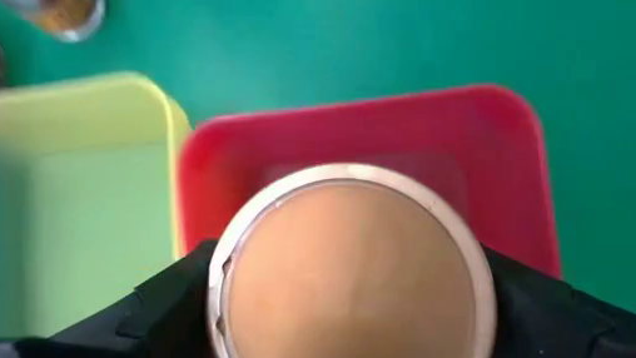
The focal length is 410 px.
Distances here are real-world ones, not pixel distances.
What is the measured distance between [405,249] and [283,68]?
0.540 ft

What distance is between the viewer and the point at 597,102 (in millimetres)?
209

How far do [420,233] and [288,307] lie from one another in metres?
0.029

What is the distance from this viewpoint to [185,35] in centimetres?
22.5

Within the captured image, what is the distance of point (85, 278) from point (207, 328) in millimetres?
171

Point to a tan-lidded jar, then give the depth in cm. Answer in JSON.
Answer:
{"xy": [352, 288], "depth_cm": 7.6}

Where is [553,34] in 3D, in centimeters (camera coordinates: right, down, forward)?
(12.0, -7.4, 21.4)

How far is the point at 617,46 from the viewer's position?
0.695ft

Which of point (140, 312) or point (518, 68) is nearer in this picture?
point (140, 312)

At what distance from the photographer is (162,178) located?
21.6 centimetres

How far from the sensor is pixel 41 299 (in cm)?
21.4

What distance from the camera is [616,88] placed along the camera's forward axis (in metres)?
0.209

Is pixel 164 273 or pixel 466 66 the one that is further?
pixel 466 66

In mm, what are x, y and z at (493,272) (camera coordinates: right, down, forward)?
(36, 19, 84)

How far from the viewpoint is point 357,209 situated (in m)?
0.079

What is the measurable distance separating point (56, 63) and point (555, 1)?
0.275 m

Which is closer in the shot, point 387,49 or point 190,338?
point 190,338

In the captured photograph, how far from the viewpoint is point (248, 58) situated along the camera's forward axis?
222mm
